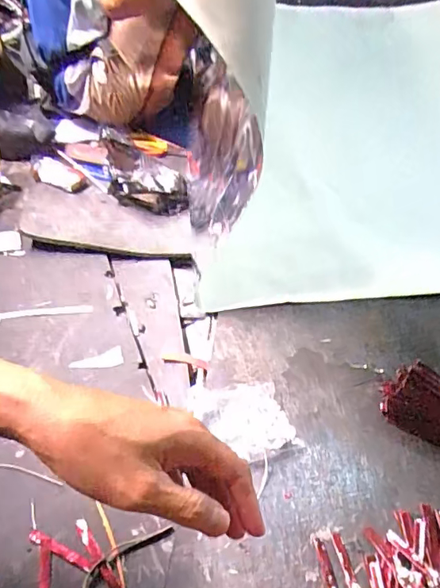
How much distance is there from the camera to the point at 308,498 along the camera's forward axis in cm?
59.2

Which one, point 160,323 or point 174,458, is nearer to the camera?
point 174,458

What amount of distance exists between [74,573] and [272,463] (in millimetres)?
274

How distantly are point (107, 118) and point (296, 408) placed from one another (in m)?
0.836

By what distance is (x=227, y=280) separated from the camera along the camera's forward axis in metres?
1.042

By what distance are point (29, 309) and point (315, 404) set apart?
478mm

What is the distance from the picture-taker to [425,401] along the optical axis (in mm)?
653

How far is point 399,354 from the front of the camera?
74.5 cm

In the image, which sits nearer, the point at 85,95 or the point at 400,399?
the point at 400,399

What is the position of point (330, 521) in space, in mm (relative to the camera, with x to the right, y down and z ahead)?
(138, 285, 564)

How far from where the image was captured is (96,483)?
0.251m

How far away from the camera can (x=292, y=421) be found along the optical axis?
670 millimetres

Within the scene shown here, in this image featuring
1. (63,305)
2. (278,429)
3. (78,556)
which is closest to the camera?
(78,556)

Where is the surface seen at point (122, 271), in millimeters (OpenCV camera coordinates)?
(-171, -29, 904)

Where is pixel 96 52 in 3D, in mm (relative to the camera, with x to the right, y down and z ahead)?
(-238, -456, 1079)

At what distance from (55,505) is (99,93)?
862 millimetres

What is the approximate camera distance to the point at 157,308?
2.780ft

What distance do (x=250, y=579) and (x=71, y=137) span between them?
3.306 ft

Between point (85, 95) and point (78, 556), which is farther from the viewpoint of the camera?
point (85, 95)

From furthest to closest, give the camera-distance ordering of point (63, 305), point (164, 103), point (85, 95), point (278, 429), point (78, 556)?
point (164, 103)
point (85, 95)
point (63, 305)
point (278, 429)
point (78, 556)

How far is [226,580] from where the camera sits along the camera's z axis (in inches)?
20.37

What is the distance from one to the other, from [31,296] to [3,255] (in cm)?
11.2

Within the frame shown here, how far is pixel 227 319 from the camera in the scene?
825 millimetres
